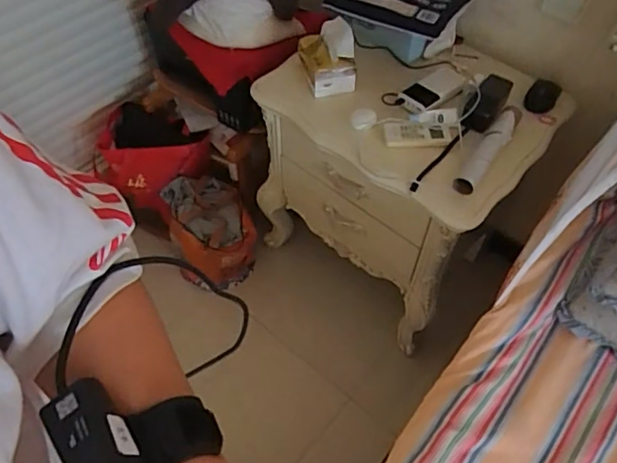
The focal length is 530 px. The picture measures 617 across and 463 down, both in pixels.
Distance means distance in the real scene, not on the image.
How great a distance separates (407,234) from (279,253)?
594 mm

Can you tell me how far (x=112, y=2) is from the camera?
1372 mm

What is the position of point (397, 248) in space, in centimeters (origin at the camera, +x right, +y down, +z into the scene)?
(19.5, 3.8, 117.5)

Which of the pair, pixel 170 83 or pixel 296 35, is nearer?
pixel 296 35

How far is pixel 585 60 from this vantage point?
1.205 m

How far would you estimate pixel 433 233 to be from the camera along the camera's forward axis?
105.5 cm

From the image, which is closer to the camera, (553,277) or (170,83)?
(553,277)

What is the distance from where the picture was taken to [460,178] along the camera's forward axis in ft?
3.257

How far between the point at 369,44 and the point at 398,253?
1.562 ft

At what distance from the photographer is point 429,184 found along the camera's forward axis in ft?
3.318

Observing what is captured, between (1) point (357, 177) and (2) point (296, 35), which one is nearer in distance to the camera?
(1) point (357, 177)

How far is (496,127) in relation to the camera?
1.061 meters

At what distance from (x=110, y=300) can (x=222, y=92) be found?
0.976 metres

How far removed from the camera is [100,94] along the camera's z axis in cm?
153.3

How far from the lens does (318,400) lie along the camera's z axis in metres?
1.418

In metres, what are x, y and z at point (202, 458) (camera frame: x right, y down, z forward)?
(-0.058, 0.124, 0.294)

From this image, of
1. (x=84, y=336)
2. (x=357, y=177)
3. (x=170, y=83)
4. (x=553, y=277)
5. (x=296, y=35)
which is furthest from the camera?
(x=170, y=83)

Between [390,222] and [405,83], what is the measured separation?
305mm

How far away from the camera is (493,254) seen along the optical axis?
1.634 meters

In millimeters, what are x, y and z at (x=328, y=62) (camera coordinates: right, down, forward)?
(42, -352, 1105)

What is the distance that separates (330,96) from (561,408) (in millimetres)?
729

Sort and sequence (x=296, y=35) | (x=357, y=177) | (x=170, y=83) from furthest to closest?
(x=170, y=83), (x=296, y=35), (x=357, y=177)

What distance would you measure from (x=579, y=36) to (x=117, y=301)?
3.964ft
